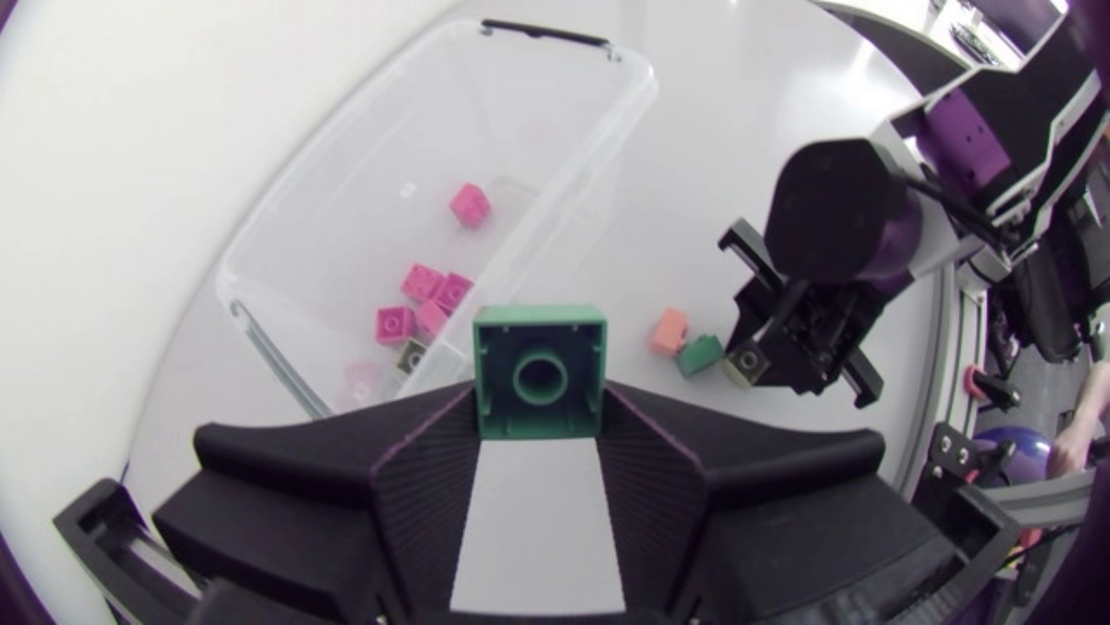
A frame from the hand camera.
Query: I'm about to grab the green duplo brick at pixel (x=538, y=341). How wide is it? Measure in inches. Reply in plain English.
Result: Measured across, the green duplo brick at pixel (x=538, y=341) comes to 1.2 in.
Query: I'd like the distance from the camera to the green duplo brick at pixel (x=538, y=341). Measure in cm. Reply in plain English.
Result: Seen from the camera, the green duplo brick at pixel (x=538, y=341) lies at a depth of 9.6 cm.
